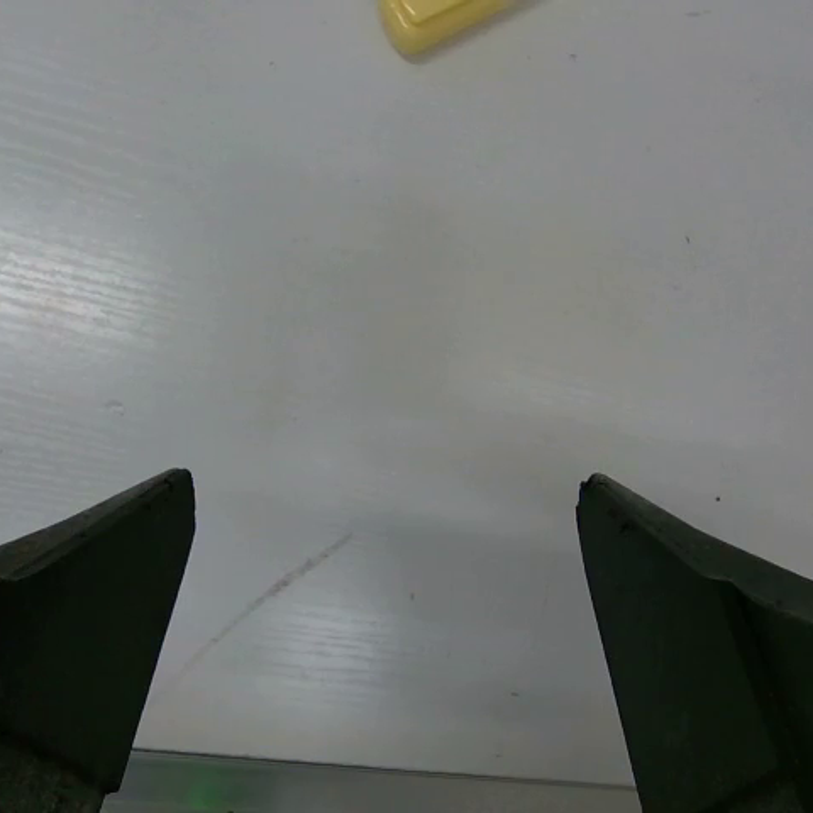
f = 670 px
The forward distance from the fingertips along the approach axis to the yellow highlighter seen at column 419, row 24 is 17.3 centimeters.
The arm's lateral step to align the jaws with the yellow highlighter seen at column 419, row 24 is 0.8 centimeters right.
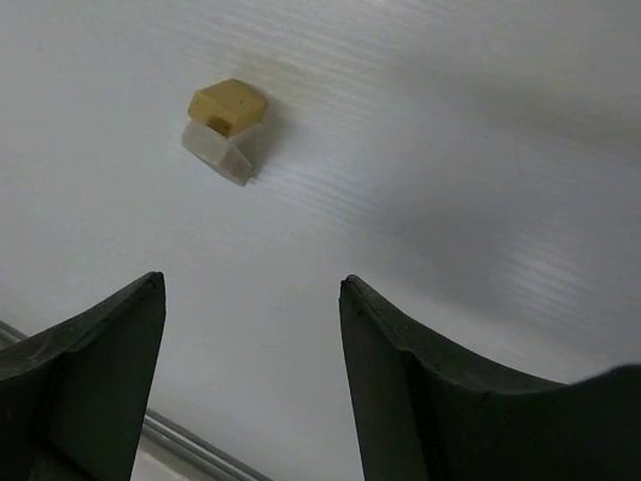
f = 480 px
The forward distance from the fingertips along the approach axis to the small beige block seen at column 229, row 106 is 8.6 centimeters.
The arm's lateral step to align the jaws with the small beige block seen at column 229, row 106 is 1.1 centimeters left.
